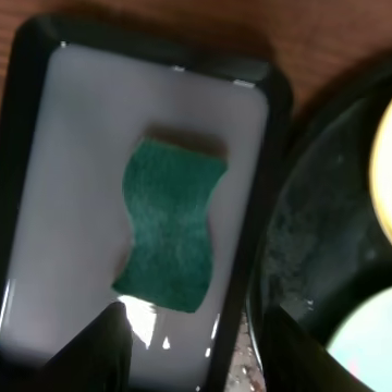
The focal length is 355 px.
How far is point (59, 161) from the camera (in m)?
0.268
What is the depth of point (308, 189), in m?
0.278
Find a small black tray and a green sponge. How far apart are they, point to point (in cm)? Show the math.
Small black tray: at (11, 162), depth ≈ 24.7 cm
Green sponge: at (171, 223), depth ≈ 24.8 cm
Difference in the image plane ≈ 12.0 cm
Depth difference = 24.8 - 24.7 = 0.1 cm
Total distance = √(difference in the image plane² + depth difference²) = √(12.0² + 0.1²) = 12.0 cm
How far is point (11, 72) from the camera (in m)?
0.227
